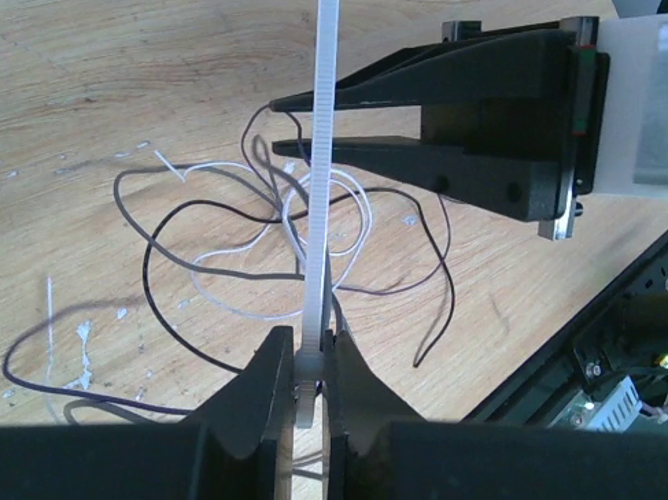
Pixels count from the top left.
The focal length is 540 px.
Okay, how far behind the point at (471,91) does the point at (538,286) sit? Use cm. Roughly is fine.

about 32 centimeters

How far does the camera sit from the point at (76,148)? Use cm. Roughly is fine.

about 33 centimeters

Guess how far the point at (211,89) is from the lens. Use cm. Roughly is fine.

about 38 centimeters

